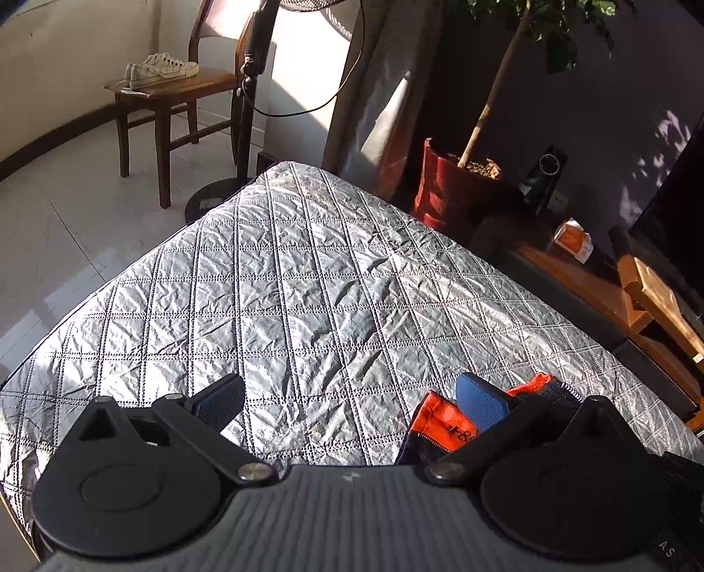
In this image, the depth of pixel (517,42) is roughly 55.8cm.
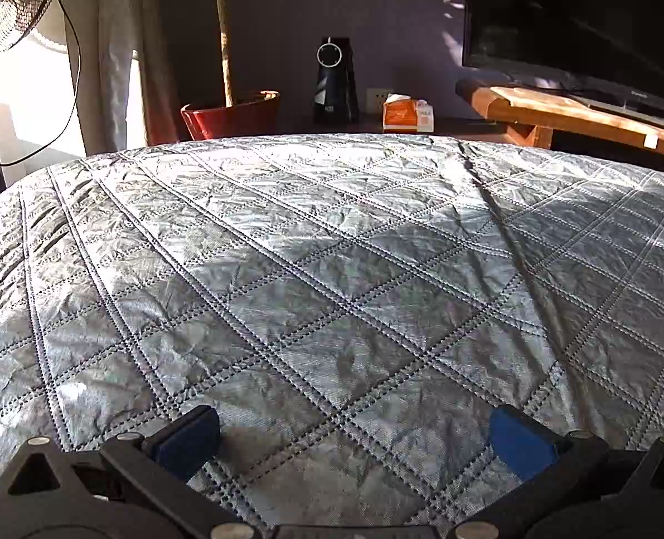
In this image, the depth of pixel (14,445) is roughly 13.4cm.
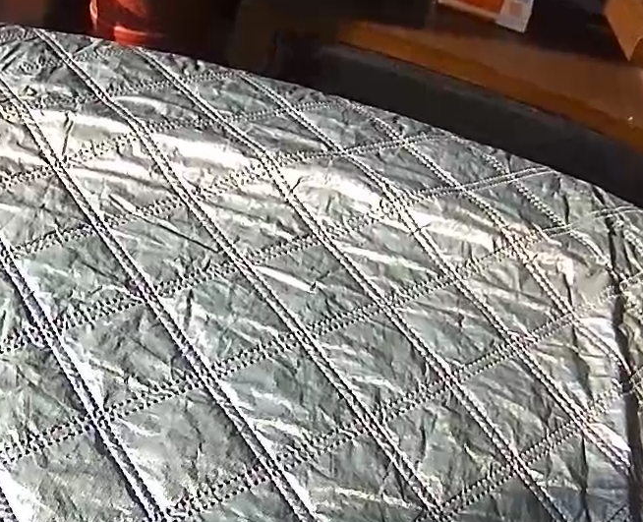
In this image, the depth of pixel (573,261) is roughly 42.2cm.
